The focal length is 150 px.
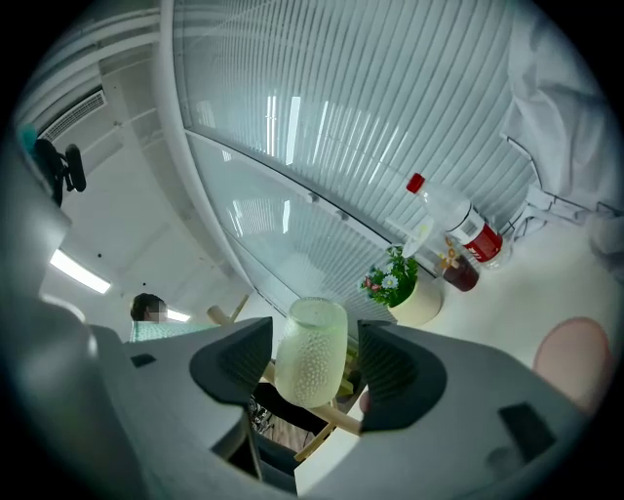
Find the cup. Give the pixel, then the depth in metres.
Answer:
[313, 353], 0.102 metres

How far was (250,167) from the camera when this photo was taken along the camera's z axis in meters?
0.579

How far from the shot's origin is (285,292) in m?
1.606

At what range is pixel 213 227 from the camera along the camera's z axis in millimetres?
2031

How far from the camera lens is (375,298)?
0.352 m

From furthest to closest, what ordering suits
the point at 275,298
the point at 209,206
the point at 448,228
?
1. the point at 275,298
2. the point at 209,206
3. the point at 448,228

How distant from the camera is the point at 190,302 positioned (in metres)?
3.105

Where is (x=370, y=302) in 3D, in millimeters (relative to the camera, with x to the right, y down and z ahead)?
(286, 280, 667)

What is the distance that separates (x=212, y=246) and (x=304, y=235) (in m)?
3.219

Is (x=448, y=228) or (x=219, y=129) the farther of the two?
(x=219, y=129)

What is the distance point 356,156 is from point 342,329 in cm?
36.1

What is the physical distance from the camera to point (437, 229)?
0.693 ft

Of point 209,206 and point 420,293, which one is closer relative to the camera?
point 420,293

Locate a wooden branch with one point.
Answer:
(330,417)

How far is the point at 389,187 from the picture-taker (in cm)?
32.1

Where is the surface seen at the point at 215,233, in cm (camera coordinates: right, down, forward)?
(-164.4, -18.8, 225.7)

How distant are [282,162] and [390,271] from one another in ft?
1.543

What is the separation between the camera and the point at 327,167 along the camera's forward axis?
38.6 cm

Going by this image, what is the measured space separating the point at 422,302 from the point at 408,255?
5.01 inches
